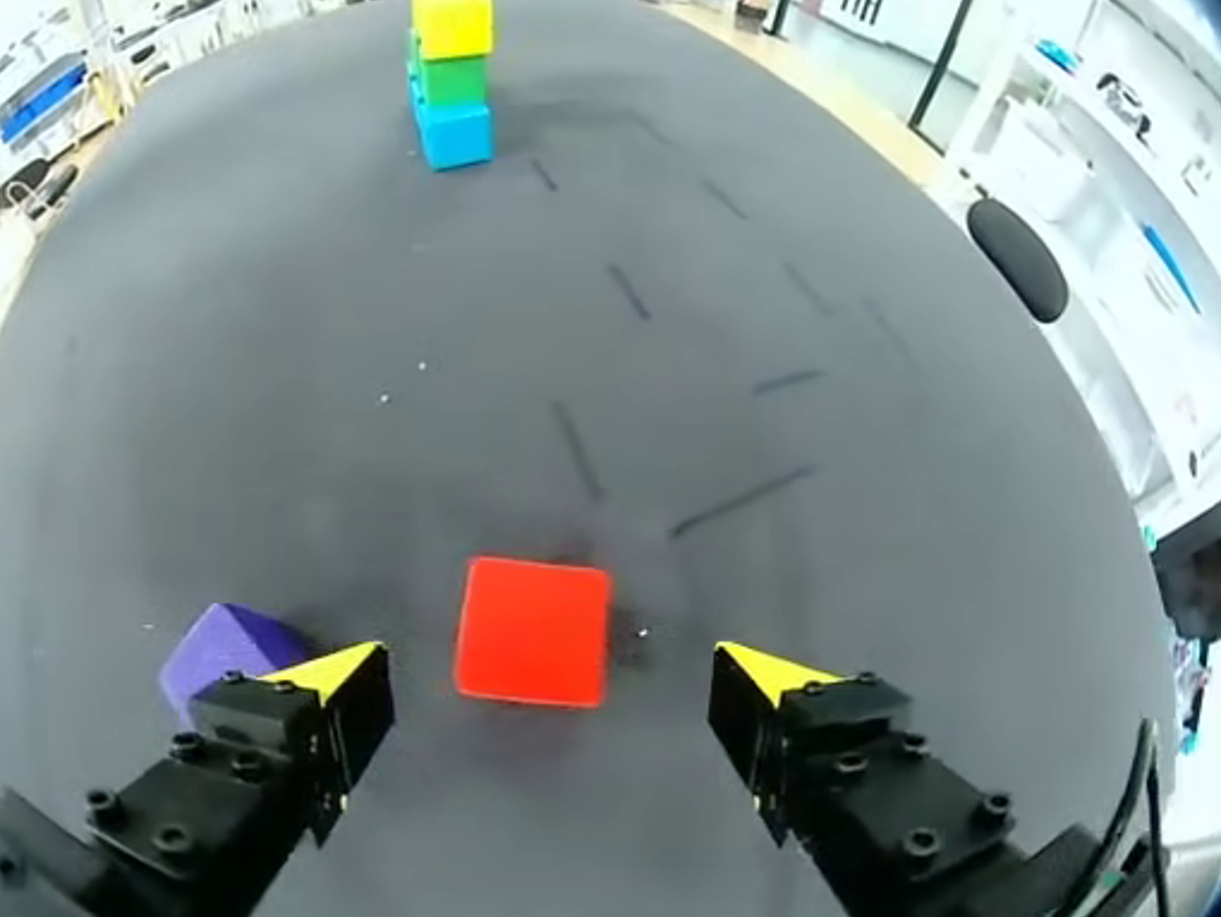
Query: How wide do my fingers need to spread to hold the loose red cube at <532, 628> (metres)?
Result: 0.032 m
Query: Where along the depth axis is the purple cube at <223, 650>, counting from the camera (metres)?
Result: 0.092 m
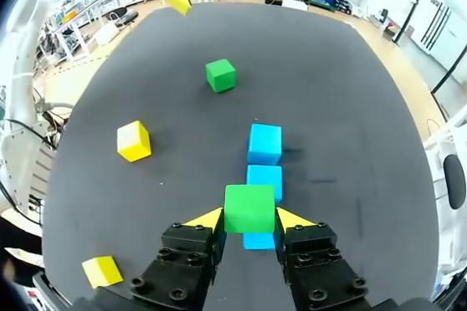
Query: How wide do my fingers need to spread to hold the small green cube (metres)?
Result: 0.029 m
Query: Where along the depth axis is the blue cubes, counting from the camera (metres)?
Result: 0.163 m
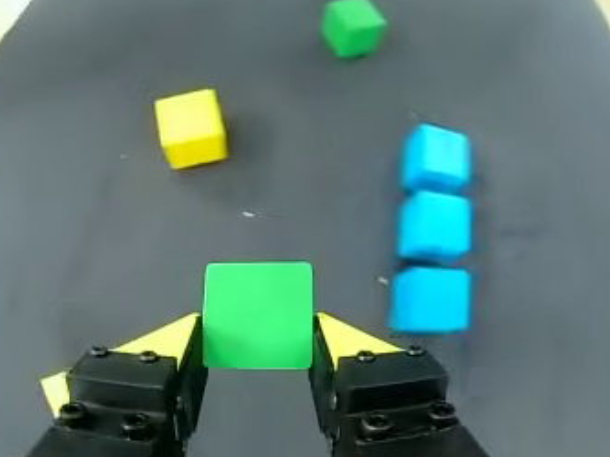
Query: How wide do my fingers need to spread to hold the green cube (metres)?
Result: 0.030 m
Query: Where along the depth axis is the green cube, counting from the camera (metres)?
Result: 0.099 m
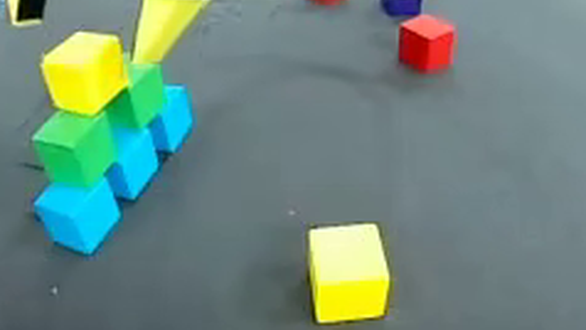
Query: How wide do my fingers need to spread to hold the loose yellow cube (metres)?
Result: 0.032 m
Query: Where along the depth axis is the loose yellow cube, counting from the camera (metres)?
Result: 0.210 m
